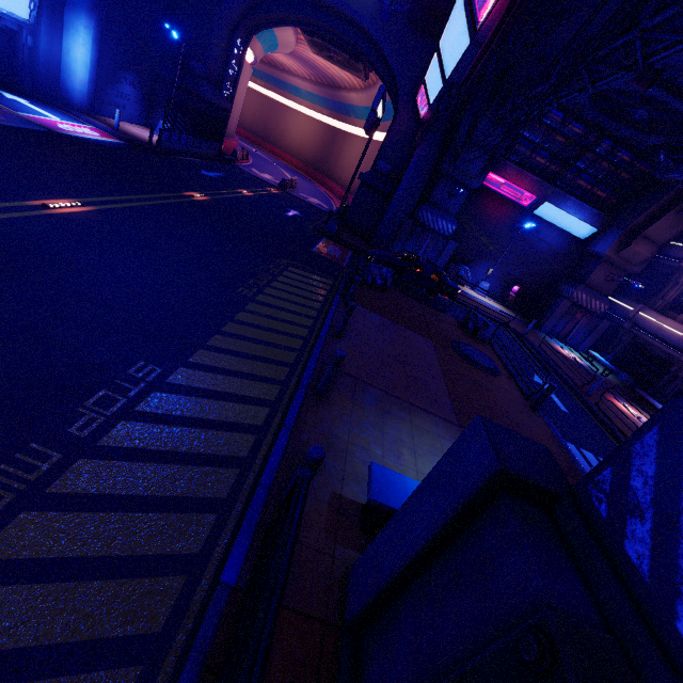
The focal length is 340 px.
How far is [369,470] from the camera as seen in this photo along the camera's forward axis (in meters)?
4.78

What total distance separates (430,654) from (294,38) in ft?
131

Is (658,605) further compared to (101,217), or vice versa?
(101,217)

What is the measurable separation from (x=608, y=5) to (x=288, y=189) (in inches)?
954

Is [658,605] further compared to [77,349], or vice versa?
[77,349]

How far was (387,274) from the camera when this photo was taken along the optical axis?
16.0 metres

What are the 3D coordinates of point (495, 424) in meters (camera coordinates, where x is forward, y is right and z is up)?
(3.00, 1.35, -0.73)

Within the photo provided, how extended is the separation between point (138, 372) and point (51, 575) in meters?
3.02

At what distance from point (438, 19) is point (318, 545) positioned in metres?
28.6

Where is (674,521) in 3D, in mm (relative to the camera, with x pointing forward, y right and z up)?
(1895, 1850, -998)

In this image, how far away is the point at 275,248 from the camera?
14633 millimetres

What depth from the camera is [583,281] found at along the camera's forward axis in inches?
981

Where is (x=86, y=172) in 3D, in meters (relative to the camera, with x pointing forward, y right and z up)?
(12.28, -9.15, 6.08)

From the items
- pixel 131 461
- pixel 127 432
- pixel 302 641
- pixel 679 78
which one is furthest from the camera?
pixel 679 78

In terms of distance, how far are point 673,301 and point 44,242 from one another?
3187 centimetres

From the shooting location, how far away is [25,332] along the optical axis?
5273 millimetres

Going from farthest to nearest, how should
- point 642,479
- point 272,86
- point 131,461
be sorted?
point 272,86
point 131,461
point 642,479

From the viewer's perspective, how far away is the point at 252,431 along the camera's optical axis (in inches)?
221

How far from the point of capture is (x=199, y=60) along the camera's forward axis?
23172 mm

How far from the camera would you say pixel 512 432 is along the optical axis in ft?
9.86

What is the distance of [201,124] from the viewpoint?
77.8 ft

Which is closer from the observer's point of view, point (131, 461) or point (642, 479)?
point (642, 479)

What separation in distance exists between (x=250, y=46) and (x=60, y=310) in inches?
1283
